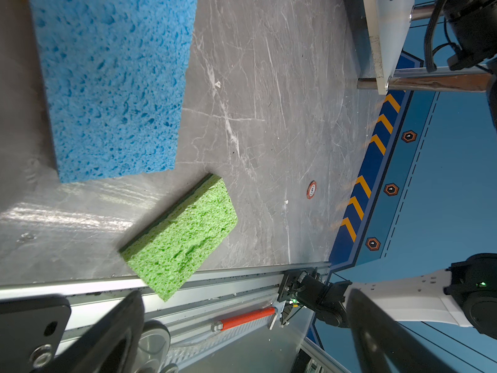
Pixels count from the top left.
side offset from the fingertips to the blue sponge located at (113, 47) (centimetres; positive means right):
-7
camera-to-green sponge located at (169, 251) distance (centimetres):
20
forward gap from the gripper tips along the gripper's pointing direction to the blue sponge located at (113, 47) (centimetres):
7
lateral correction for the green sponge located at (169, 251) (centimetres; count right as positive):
-7
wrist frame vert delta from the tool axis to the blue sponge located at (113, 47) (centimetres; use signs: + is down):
-10
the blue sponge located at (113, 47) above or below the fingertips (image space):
above
